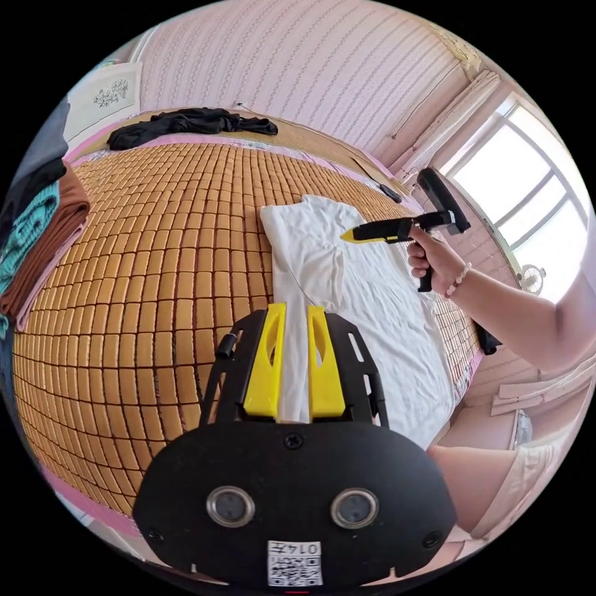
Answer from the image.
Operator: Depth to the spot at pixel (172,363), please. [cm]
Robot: approx. 15.7 cm
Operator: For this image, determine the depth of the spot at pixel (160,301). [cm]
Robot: approx. 17.9 cm
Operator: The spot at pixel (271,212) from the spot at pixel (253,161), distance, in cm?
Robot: approx. 28.8 cm
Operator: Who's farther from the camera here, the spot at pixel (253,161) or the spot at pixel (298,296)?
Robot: the spot at pixel (253,161)
